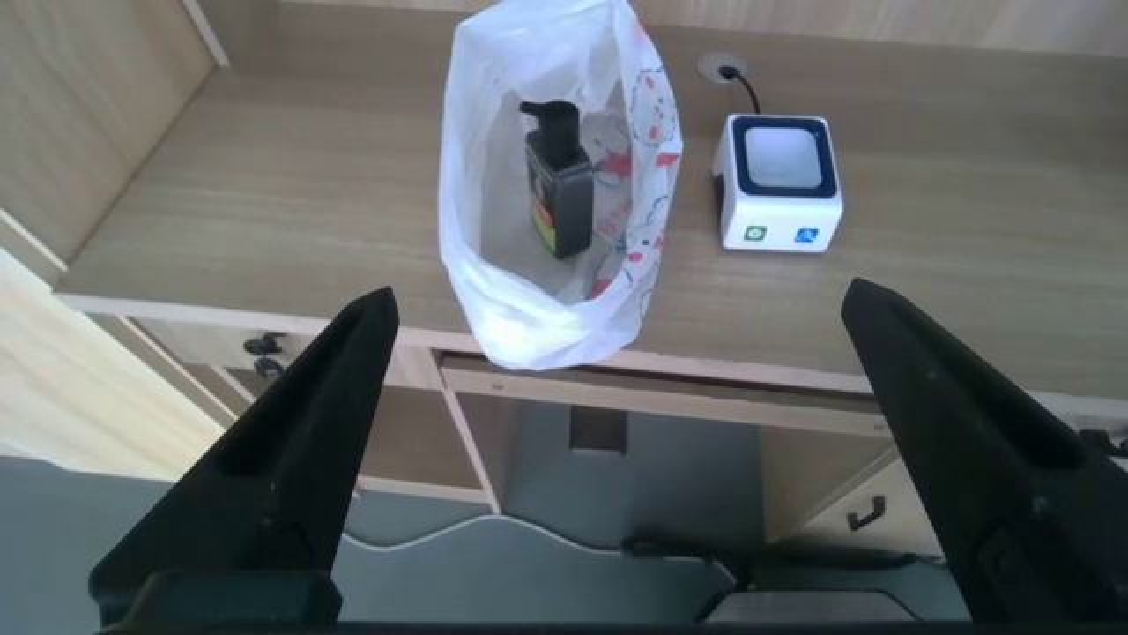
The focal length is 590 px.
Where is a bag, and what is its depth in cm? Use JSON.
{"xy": [554, 309], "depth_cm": 40.0}
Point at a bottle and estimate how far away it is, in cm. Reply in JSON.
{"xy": [561, 177], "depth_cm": 45.0}
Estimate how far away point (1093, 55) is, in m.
0.701
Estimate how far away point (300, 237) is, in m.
0.543
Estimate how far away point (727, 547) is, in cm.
108.5
